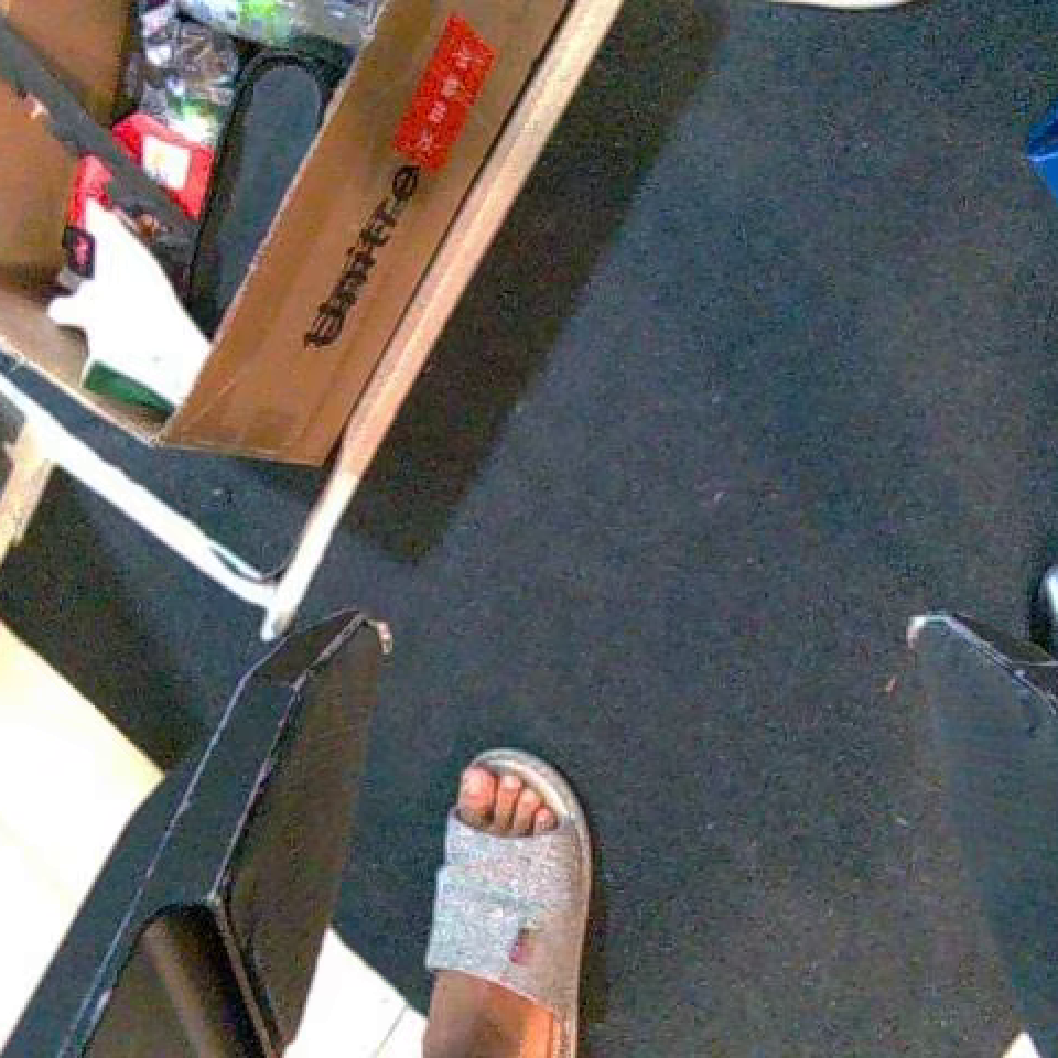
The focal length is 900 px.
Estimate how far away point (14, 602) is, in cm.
89.4
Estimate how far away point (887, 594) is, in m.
0.618
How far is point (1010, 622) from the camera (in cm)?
59.5
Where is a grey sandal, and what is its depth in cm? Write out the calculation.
Location: (512, 893)
Edge pixels: (438, 895), (587, 908)
Apparent span = sqrt((587 - 438)^2 + (908 - 895)^2) = 150 px
Actual span ≈ 11.0 cm
Depth = focal length * actual span / apparent span = 900 * 11.0 / 150 = 66.0 cm
